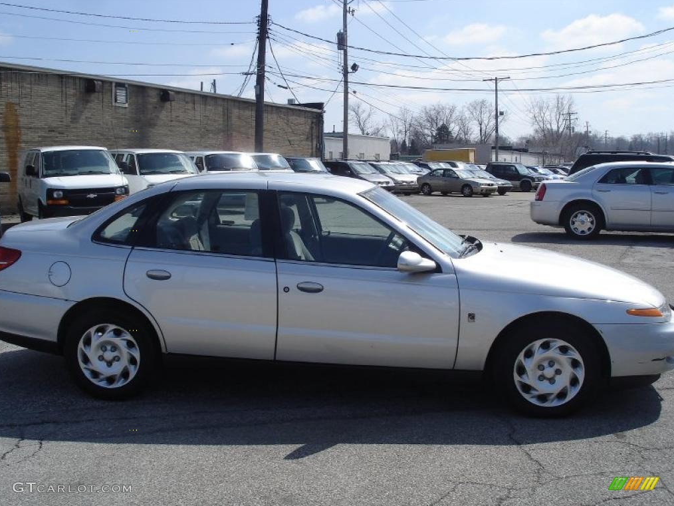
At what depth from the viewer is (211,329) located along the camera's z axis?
197 inches

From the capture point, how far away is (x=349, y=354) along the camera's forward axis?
193 inches

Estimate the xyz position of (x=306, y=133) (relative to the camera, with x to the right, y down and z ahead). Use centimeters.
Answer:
(-175, -679, 4197)

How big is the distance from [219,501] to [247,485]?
207 mm

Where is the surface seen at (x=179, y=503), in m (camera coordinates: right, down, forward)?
(-0.80, 1.26, 3.74)

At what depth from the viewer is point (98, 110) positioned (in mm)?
26779

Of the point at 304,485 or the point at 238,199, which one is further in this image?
the point at 238,199

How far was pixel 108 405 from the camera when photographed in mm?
5133

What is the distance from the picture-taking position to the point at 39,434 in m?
4.65

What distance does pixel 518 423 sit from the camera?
4.80 metres

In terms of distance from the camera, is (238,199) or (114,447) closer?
(114,447)

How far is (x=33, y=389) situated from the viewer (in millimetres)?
5465

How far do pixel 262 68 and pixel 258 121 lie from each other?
1.94 m

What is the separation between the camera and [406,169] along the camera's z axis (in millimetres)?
38717

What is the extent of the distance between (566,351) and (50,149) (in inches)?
571

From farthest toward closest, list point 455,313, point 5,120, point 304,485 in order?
point 5,120 > point 455,313 > point 304,485

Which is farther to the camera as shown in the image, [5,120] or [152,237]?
[5,120]

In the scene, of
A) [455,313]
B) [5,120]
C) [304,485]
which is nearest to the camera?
[304,485]

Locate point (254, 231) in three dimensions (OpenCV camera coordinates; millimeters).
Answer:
(-575, -152, 5137)

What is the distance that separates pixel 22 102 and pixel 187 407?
2120cm

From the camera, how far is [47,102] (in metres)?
24.5

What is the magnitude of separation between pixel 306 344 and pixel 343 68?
3583 cm

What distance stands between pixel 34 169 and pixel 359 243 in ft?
42.9
